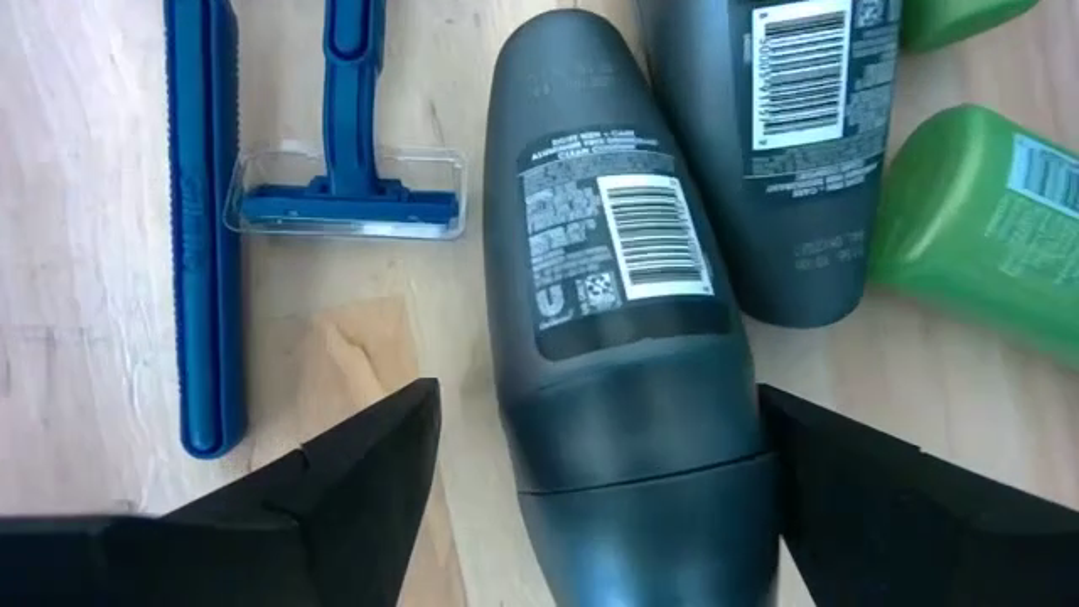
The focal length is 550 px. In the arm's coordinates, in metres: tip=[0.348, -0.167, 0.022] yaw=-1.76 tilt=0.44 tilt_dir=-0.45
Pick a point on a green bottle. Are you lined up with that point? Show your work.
Green bottle: at (988, 220)
Spot straight below the gripper: (594, 404)
Gap right in the picture ≈ 0.069 m
Gap up in the picture ≈ 0.034 m
Picture right, in the arm's axes = (cos(yaw), sin(yaw)) = (cos(-1.76), sin(-1.76)) = (-0.188, -0.982)
Picture up, in the arm's axes = (-sin(yaw), cos(yaw)) = (0.982, -0.188)
Move = gap right × picture right + gap up × picture up = 0.069 × (-0.188, -0.982) + 0.034 × (0.982, -0.188) = (0.020, -0.074) m
Target = tip + move = (0.348, -0.167) + (0.020, -0.074) = (0.368, -0.241) m
Length of the move = √(0.020² + (-0.074)²) = 0.077 m
Lined up (within 0.02 m)? 0.077 ≥ 0.02, so no
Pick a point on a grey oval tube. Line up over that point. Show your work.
Grey oval tube: at (624, 321)
Spot straight below the gripper: (594, 404)
Gap right in the picture ≈ -0.002 m
Gap up in the picture ≈ 0.015 m
Picture right, in the arm's axes = (cos(yaw), sin(yaw)) = (cos(-1.76), sin(-1.76)) = (-0.188, -0.982)
Picture up, in the arm's axes = (-sin(yaw), cos(yaw)) = (0.982, -0.188)
Move = gap right × picture right + gap up × picture up = -0.002 × (-0.188, -0.982) + 0.015 × (0.982, -0.188) = (0.015, -0.001) m
Target = tip + move = (0.348, -0.167) + (0.015, -0.001) = (0.363, -0.168) m
Length of the move = √(0.015² + (-0.001)²) = 0.015 m
Lined up before moving (within 0.02 m)? 0.015 < 0.02, so yes
